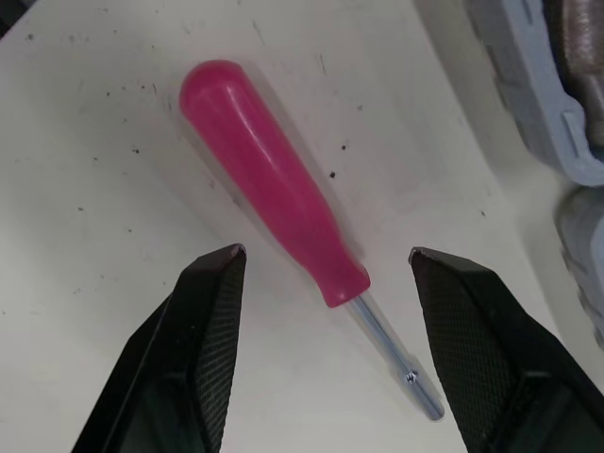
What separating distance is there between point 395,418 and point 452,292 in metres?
0.11

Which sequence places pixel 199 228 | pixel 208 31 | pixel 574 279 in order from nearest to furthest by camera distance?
pixel 208 31 → pixel 199 228 → pixel 574 279

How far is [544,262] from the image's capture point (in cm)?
13.7

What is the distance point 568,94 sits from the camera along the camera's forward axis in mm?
100

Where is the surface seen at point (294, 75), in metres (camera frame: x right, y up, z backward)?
(-0.002, 0.044, -0.106)

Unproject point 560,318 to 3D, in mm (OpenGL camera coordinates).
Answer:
(105, -37, -149)

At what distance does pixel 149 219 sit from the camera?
11.9cm

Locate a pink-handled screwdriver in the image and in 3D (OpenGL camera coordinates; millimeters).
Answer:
[275,179], at (-8, 14, -104)

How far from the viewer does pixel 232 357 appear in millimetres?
84

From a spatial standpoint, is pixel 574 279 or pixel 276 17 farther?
pixel 574 279

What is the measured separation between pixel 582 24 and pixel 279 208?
0.09 m

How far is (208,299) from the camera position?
0.228 ft

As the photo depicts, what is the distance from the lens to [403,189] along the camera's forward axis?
0.12 metres

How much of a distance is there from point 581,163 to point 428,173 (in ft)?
0.14

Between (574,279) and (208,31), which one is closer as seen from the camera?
(208,31)

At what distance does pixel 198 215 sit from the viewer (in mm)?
119

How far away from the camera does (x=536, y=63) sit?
0.09 meters

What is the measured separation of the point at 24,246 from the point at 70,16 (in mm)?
72
